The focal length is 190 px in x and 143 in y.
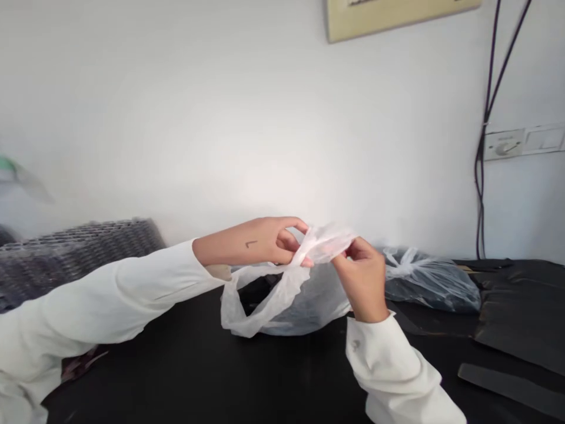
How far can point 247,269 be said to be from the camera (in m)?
0.346

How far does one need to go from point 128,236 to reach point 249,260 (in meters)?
0.654

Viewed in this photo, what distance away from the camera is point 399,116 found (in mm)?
525

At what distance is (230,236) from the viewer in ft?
0.631

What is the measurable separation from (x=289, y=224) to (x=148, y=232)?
2.320 ft

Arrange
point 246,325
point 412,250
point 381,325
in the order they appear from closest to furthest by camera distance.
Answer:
point 381,325 → point 246,325 → point 412,250

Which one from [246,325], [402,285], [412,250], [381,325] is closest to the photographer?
[381,325]

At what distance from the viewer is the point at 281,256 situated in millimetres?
210

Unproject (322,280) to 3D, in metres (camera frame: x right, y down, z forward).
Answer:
(0.069, 0.159, 0.330)

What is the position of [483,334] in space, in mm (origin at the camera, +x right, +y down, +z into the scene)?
(393, 320, 380)

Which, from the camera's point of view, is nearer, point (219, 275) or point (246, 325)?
point (219, 275)

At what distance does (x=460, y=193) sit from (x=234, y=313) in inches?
29.05

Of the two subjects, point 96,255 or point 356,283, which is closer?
point 356,283

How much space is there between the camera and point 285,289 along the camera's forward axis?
261 mm

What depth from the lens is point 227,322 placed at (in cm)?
30.5

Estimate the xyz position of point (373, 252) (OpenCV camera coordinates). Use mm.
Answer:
(117, 70, 247)

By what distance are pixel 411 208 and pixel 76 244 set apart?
1000mm

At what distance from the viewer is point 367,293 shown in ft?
0.751

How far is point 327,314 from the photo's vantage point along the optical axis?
0.362 m

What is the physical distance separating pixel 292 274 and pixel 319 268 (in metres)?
0.095

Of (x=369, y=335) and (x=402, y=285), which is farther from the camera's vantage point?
(x=402, y=285)

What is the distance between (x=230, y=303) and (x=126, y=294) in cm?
20.1

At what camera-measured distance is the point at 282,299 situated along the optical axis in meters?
0.273
